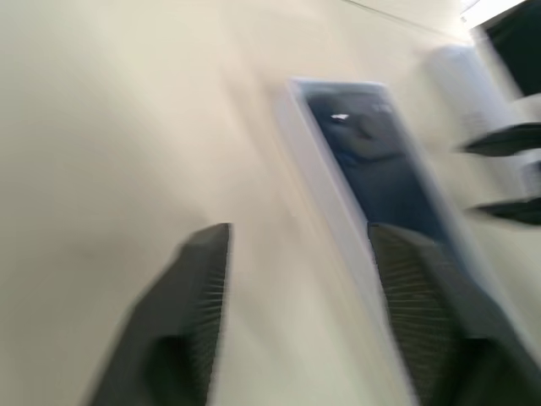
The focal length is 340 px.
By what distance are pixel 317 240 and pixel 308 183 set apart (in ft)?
0.102

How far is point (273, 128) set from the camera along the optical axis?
18.0 cm

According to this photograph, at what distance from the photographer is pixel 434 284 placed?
2.59 inches

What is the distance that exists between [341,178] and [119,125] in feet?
0.346

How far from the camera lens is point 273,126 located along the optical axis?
0.593 ft

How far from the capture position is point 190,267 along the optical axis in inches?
2.82

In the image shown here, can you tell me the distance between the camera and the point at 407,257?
0.253 feet

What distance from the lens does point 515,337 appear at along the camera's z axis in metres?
0.062

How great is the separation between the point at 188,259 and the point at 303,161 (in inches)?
4.49

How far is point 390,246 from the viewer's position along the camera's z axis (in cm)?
8.9

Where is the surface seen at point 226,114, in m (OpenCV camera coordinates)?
(-0.022, -0.044, 0.164)

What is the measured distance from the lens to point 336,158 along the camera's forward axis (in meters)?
0.175

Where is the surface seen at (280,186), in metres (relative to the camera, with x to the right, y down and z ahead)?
(0.005, -0.009, 0.165)

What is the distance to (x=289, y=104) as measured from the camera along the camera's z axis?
0.179 metres

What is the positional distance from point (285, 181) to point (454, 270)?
108mm

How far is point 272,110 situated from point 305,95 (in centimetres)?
2.0

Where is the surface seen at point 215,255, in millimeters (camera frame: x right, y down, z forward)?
(-13, 12, 79)

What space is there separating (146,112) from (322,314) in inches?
4.47
